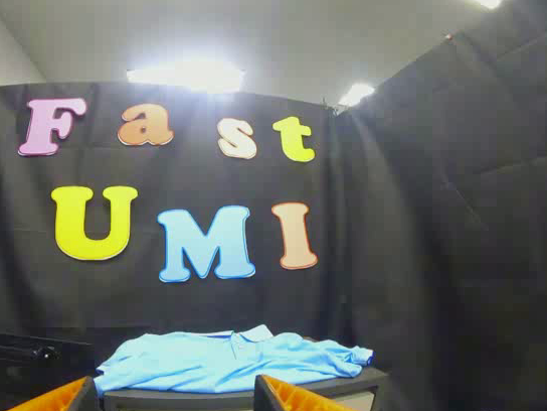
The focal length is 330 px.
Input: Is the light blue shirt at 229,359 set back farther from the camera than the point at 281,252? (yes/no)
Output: No
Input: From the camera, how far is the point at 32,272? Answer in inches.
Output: Around 34.7 in
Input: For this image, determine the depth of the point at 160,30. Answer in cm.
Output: Around 220.9 cm
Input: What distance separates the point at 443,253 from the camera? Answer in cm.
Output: Around 94.6 cm
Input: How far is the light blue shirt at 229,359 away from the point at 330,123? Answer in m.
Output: Around 1.352 m
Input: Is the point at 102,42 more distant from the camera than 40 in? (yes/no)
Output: Yes
